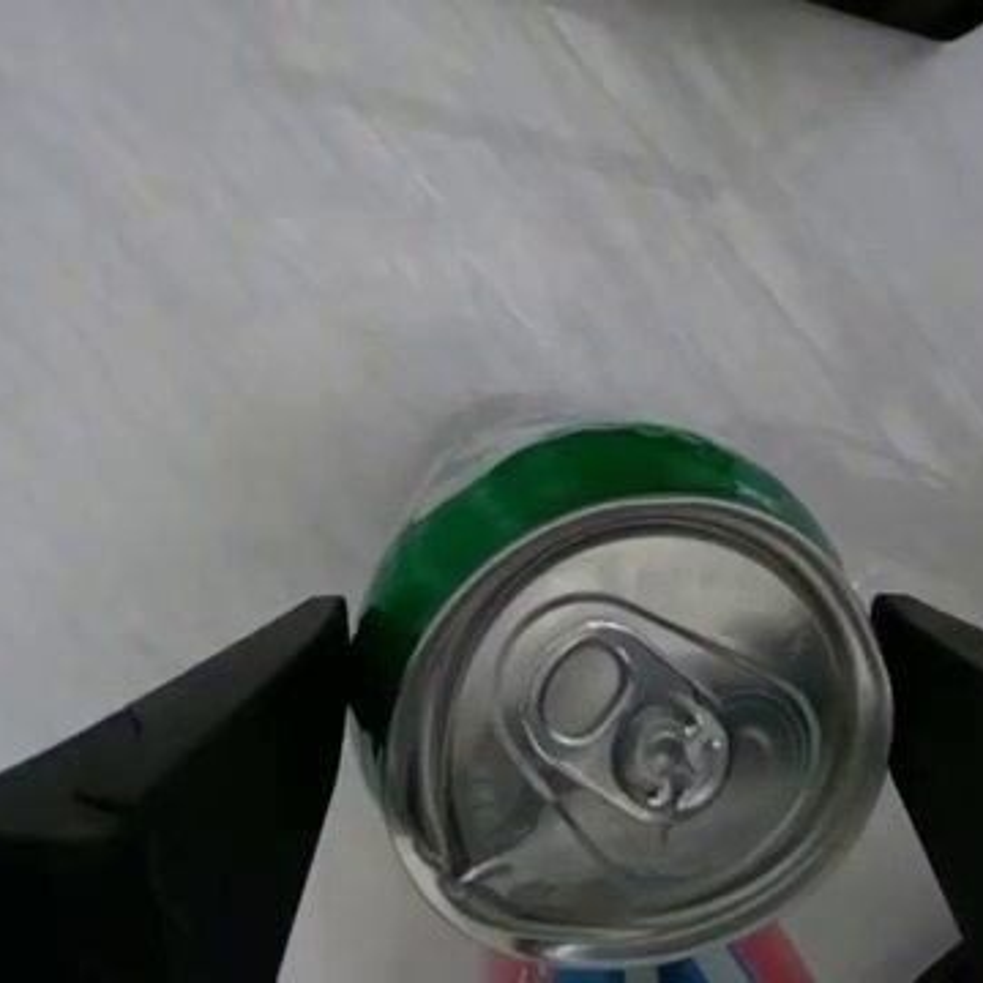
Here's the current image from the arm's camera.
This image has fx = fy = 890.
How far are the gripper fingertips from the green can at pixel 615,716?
About 1.3 centimetres.
